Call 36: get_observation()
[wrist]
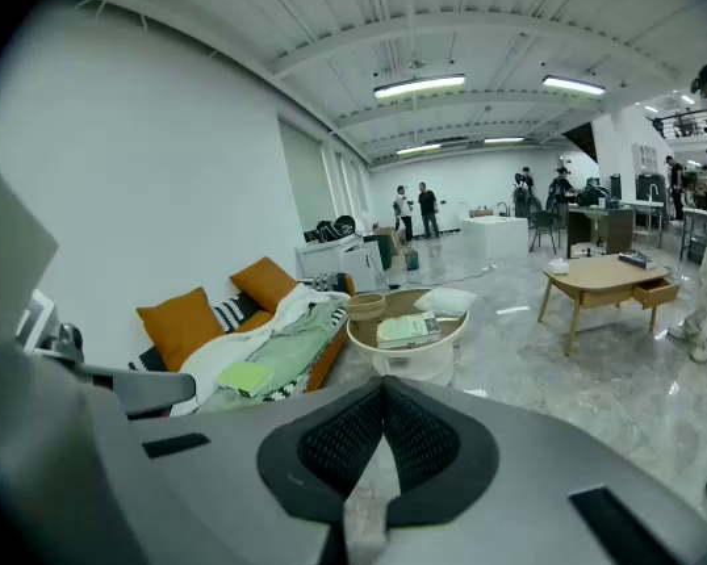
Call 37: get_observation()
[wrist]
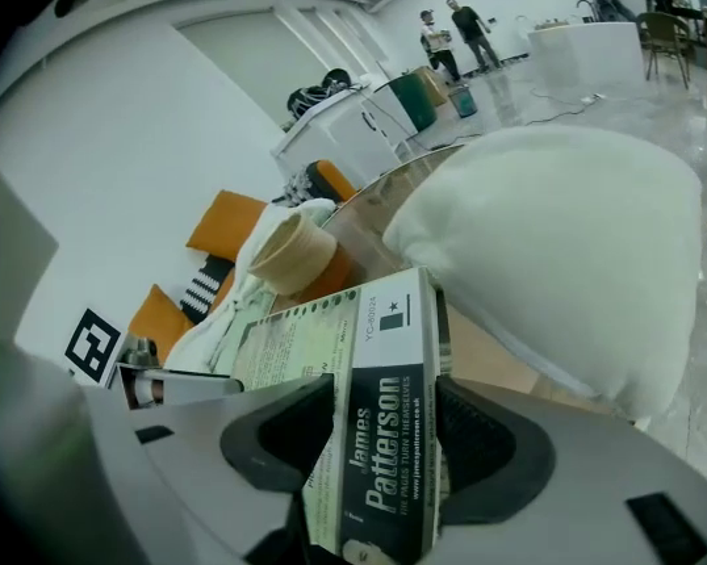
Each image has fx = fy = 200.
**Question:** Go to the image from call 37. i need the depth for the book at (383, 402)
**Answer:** Approximately 0.10 m.

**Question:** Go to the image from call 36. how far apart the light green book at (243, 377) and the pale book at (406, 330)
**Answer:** Approximately 0.70 m.

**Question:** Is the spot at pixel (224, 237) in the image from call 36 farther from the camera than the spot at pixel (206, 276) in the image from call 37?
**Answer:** Yes.

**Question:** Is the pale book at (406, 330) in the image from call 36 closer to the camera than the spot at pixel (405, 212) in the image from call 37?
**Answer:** No.

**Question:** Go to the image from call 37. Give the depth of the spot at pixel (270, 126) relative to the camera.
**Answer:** Approximately 1.28 m.

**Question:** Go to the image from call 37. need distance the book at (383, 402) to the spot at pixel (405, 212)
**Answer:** Approximately 0.16 m.

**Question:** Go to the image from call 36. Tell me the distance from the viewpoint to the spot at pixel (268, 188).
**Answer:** Approximately 1.76 m.

